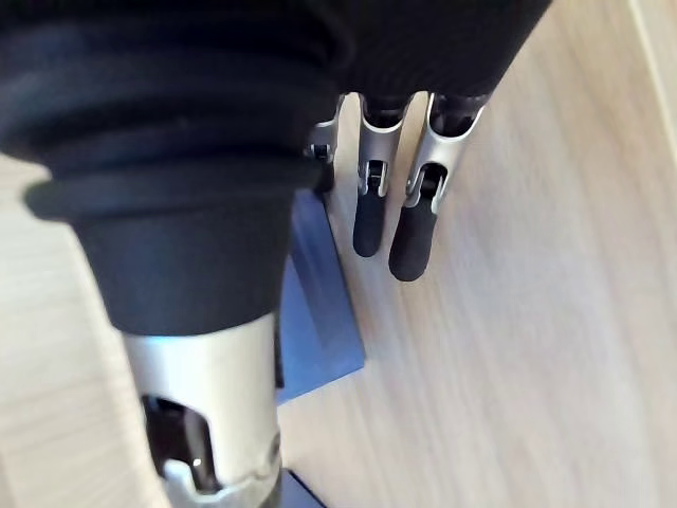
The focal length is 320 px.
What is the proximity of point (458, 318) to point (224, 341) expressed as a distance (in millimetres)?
113

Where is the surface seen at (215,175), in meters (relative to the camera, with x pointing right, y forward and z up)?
(-0.018, 0.050, 0.014)

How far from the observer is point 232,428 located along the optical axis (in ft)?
0.204

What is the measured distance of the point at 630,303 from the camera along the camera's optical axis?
0.095 metres

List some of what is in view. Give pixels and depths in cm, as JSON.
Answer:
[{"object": "flat blue folder", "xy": [318, 319], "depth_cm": 18.6}]

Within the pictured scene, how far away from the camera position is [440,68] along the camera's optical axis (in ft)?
0.212

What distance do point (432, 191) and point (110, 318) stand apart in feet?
0.342

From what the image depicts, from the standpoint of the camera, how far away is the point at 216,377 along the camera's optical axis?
60 mm

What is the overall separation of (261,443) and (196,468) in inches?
0.52

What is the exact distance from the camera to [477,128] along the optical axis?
4.54 inches

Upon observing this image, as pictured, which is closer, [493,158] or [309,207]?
[493,158]

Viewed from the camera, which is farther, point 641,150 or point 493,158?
point 493,158

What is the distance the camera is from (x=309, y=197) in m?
0.190

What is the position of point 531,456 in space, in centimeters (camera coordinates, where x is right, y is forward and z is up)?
(8.5, 13.2, -8.0)

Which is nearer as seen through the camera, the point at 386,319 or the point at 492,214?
the point at 492,214

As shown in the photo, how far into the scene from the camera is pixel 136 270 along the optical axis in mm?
55

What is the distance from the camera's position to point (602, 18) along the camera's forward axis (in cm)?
8.5

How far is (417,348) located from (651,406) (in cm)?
9.3
